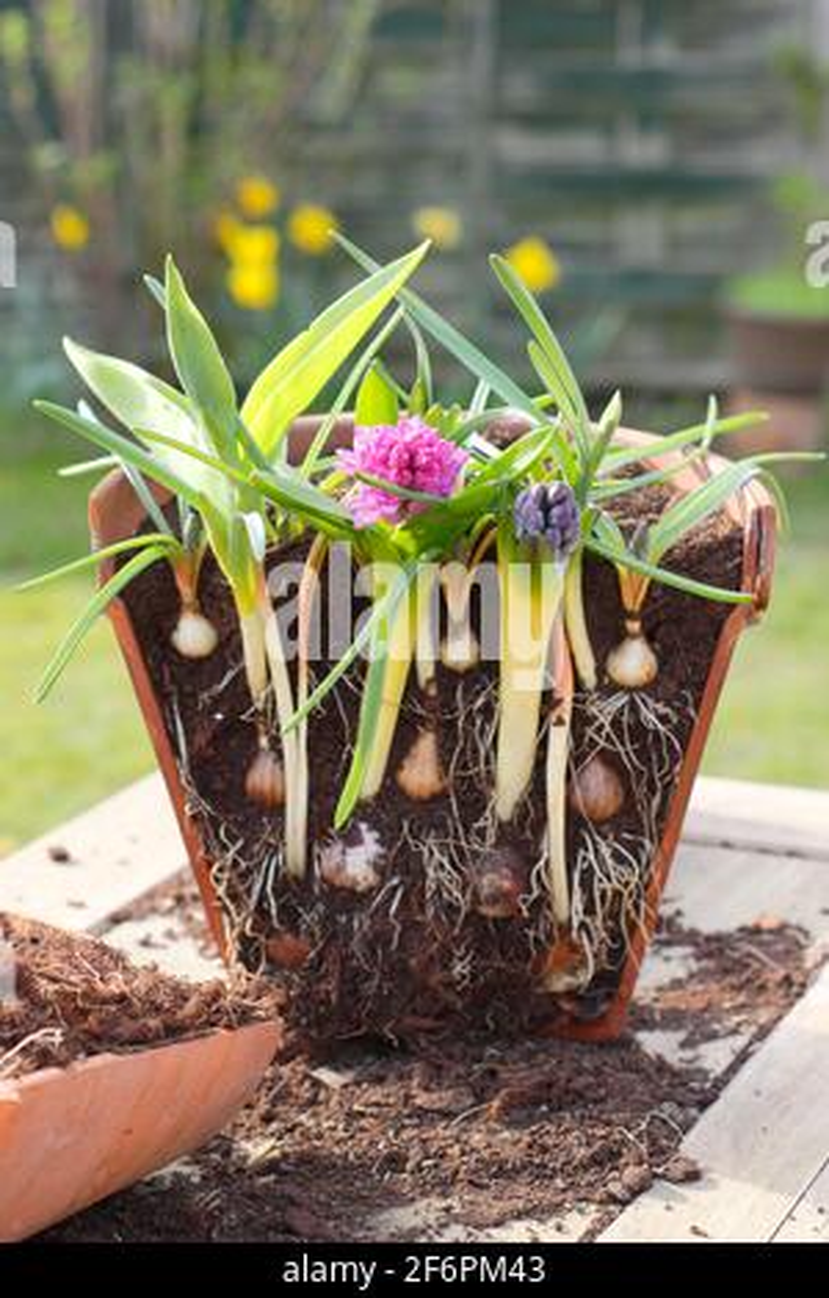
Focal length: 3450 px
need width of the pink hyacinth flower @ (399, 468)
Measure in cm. Around 6 centimetres
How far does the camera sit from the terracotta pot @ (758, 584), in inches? Around 68 inches
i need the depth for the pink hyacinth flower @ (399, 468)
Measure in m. Around 1.65 metres
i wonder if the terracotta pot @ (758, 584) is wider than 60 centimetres No
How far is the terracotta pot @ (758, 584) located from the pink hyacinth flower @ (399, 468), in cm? Around 20 centimetres
